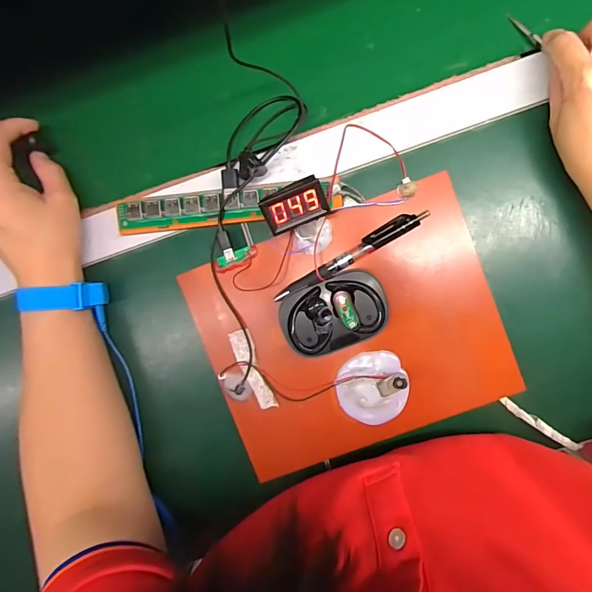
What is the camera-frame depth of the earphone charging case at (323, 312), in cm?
32.8
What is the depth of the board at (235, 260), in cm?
34.4
